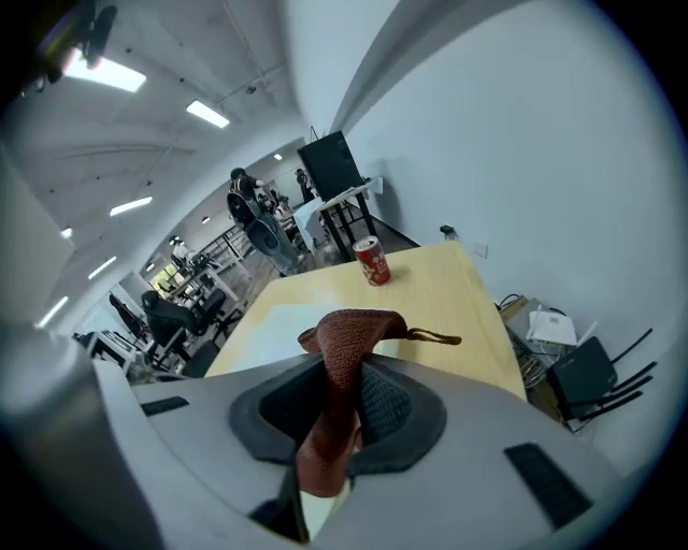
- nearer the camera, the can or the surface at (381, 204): the can
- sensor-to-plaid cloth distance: not in view
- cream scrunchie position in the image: no cream scrunchie in view
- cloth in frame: yes
